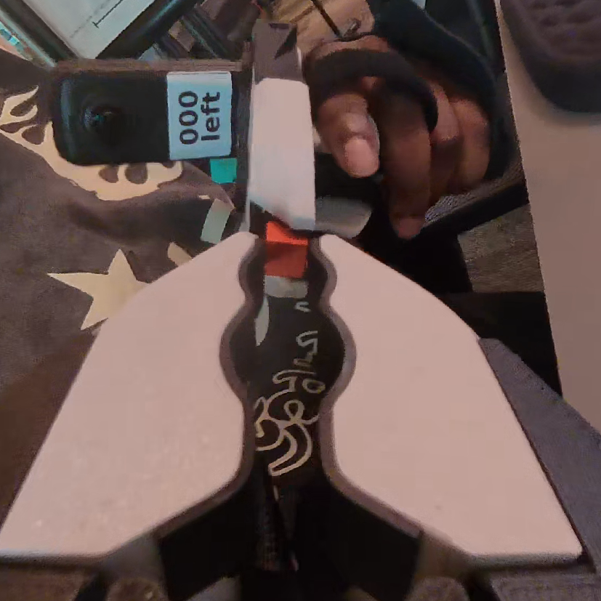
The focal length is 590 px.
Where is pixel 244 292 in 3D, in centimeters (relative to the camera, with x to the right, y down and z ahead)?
(-1.0, -0.2, 10.6)

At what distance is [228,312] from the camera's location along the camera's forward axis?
10.0 cm

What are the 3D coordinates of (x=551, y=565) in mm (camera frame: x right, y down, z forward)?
(27, 28, 65)

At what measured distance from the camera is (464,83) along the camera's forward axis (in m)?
0.22

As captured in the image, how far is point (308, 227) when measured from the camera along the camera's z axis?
0.14 metres

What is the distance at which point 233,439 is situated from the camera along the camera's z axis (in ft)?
0.26

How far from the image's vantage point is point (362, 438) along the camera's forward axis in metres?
0.08

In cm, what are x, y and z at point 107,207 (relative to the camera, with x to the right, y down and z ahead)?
(-9.5, -4.7, 28.4)

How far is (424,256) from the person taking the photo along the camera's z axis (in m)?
0.34

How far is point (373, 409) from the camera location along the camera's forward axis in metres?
0.08

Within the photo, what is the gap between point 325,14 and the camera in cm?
319.9

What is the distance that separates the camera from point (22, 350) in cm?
22.1
